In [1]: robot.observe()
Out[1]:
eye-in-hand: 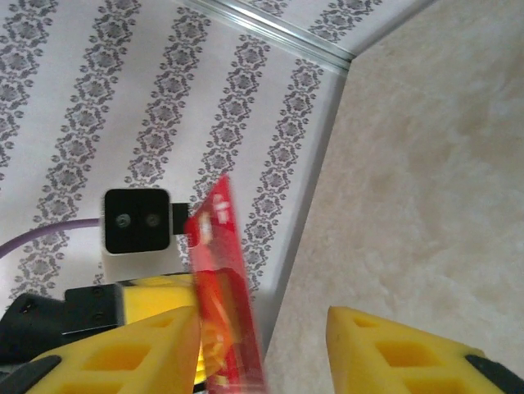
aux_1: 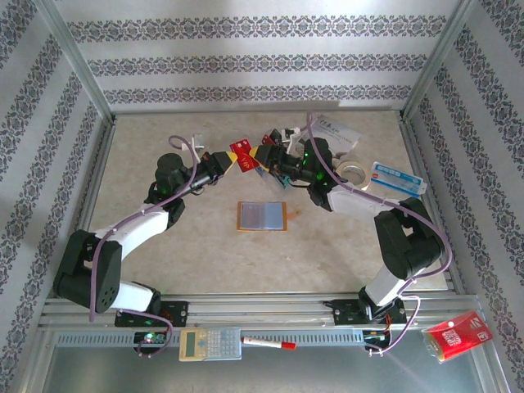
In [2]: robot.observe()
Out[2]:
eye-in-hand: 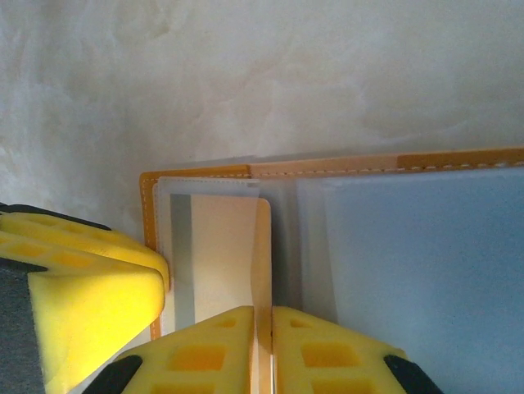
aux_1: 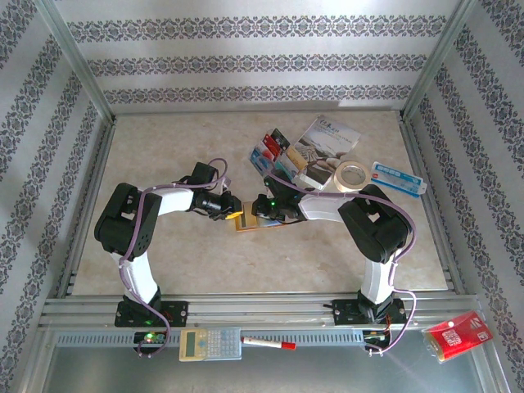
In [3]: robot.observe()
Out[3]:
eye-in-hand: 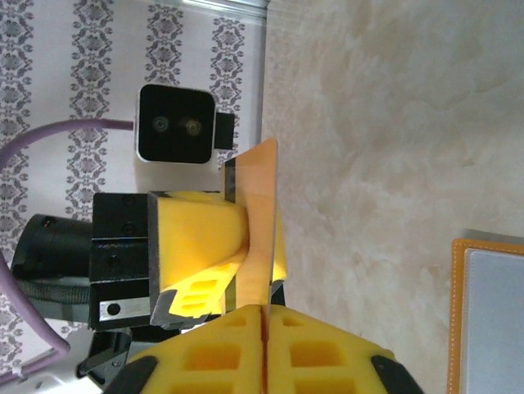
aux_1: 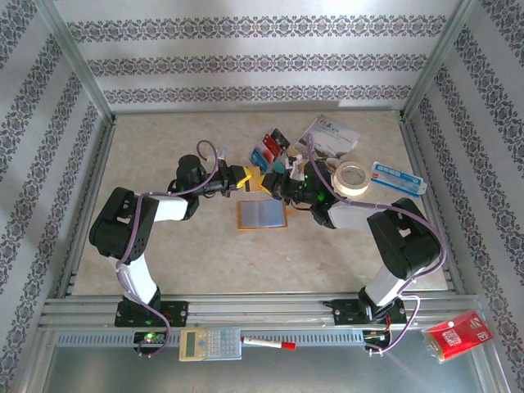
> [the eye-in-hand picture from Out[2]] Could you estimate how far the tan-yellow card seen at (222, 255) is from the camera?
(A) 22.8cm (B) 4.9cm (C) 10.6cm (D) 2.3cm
(C)
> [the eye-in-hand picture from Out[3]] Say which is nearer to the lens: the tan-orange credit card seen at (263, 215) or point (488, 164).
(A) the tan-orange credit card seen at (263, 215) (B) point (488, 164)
(A)
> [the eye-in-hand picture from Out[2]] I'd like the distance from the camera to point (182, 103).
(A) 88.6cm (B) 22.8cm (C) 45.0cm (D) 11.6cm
(D)
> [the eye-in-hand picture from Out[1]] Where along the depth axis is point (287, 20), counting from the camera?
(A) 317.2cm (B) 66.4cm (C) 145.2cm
(B)
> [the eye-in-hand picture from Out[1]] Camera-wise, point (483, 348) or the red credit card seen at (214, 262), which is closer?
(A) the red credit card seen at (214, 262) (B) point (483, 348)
(A)
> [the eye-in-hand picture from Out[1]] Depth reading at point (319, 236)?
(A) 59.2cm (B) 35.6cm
(A)
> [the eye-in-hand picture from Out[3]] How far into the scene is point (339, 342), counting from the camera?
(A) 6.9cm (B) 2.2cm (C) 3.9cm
(A)
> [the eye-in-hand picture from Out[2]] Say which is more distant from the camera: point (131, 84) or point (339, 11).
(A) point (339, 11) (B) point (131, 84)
(B)
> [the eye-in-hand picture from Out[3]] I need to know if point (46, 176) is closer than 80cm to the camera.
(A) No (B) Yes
(B)
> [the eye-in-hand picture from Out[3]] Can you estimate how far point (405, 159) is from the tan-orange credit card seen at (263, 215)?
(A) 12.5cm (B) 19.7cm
(B)
